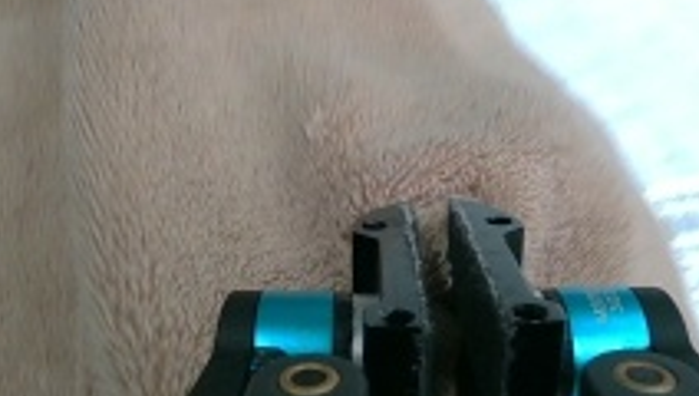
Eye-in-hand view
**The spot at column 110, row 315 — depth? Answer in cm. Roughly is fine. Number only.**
15

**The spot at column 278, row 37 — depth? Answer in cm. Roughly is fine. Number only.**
20

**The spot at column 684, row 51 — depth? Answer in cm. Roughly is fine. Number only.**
23

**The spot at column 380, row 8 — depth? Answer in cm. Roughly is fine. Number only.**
22

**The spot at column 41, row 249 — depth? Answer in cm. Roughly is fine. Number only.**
21

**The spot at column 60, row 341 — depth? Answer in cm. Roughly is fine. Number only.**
19

